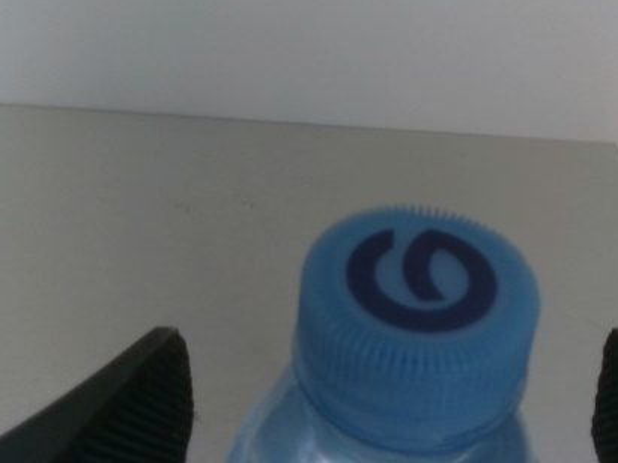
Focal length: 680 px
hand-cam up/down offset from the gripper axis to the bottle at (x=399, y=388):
3.5 inches down
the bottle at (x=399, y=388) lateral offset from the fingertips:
0.3 inches right
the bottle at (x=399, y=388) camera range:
10.2 inches
